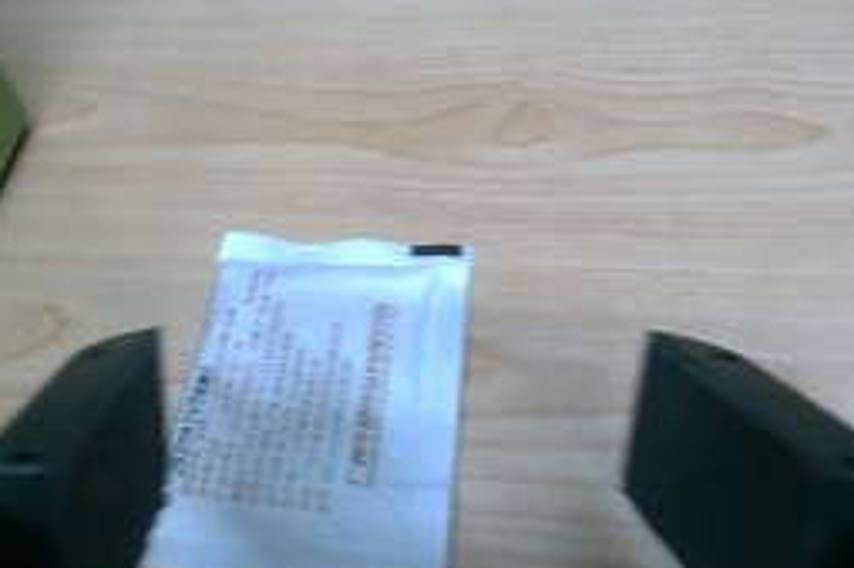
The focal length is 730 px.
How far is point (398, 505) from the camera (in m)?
0.117
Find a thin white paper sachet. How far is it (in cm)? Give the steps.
Pixel: (314, 441)
Edge pixels: (184, 401), (455, 426)
Span in pixels = sqrt((455 - 184)**2 + (426 - 401)**2) = 272 px
Actual span ~ 4.8 cm
Depth = focal length * actual span / span in pixels = 730 * 4.8 / 272 = 12.9 cm
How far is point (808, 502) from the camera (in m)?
0.065
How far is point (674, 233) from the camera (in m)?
0.138
